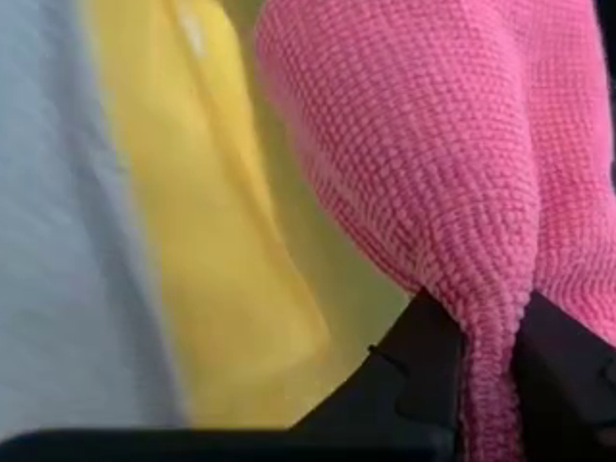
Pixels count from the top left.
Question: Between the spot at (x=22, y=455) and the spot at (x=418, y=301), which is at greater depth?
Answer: the spot at (x=418, y=301)

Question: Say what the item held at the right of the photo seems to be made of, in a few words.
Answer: Knitted or woven fabric

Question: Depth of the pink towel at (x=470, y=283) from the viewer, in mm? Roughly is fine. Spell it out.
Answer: eighty-five millimetres

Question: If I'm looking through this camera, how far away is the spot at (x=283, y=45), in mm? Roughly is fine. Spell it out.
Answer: one hundred ten millimetres

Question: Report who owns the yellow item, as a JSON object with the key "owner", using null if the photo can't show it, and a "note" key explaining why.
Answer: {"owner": null, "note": "The photo can't show who owns the yellow item."}

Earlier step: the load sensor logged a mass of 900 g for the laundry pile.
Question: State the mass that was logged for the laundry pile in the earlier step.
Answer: The laundry pile's logged mass was 900 g.

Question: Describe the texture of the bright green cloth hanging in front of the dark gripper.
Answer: The cloth in front of the gripper is pink, not bright green, and it has a fine ribbed or waffle-like texture.

